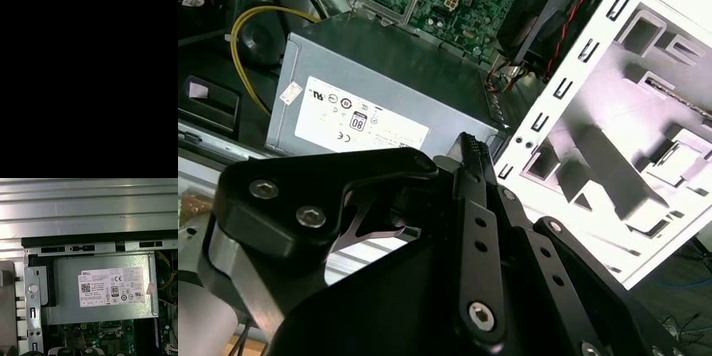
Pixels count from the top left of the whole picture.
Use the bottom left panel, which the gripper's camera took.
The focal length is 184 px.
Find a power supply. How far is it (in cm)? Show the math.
Pixel: (100, 291)
Edge pixels: (48, 286), (156, 279)
Span in pixels = √((156 - 48)² + (286 - 279)²) = 108 px
Physical span ≈ 12.8 cm
Distance from the camera = focal length · physical span / span in pixels = 184 · 12.8 / 108 = 21.8 cm
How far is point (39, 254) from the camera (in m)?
0.206
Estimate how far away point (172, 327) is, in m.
0.359
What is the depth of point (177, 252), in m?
0.219
